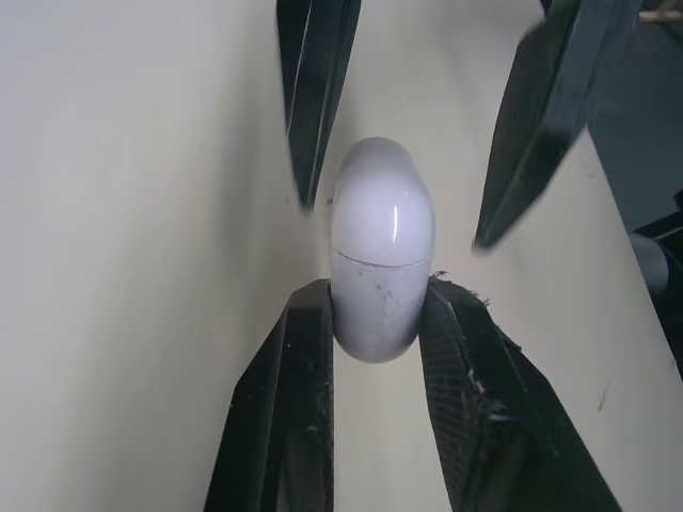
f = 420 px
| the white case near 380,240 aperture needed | 1.9 cm |
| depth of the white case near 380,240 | 7.4 cm |
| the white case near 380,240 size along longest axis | 4.8 cm |
